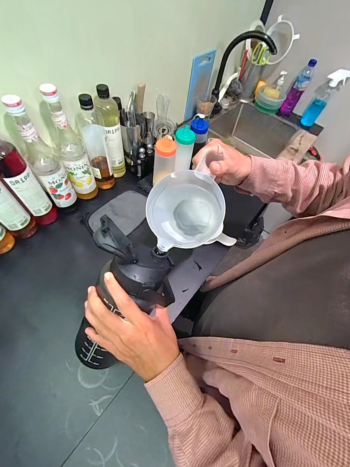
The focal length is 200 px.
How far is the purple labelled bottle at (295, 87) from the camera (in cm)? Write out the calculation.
Endpoints: (315, 58), (281, 115)
Real span ≈ 33.3 cm
Apparent span = √((315 − 281)² + (115 − 58)²) = 66 px
Distance from the camera = focal length × real span ÷ apparent span = 200 × 33.3 ÷ 66 = 100.9 cm
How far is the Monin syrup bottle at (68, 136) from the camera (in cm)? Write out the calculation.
Endpoints: (42, 84), (92, 198)
Real span ≈ 33.4 cm
Apparent span = √((92 − 42)² + (198 − 84)²) = 124 px
Distance from the camera = focal length × real span ÷ apparent span = 200 × 33.4 ÷ 124 = 53.9 cm
